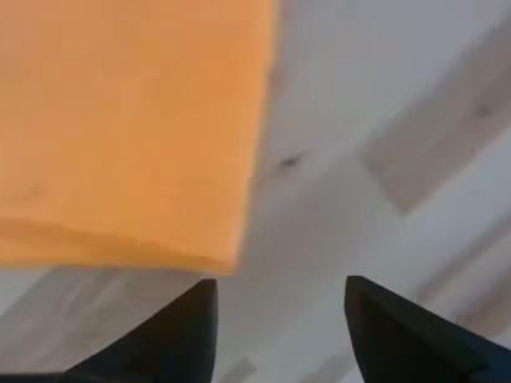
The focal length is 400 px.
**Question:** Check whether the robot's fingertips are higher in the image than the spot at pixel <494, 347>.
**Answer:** yes

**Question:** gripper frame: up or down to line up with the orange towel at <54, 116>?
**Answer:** up

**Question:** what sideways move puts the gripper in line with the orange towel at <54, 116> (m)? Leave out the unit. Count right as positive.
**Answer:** -0.08

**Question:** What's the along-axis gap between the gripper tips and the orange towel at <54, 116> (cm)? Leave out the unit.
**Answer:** 6

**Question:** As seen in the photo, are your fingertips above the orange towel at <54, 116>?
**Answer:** no

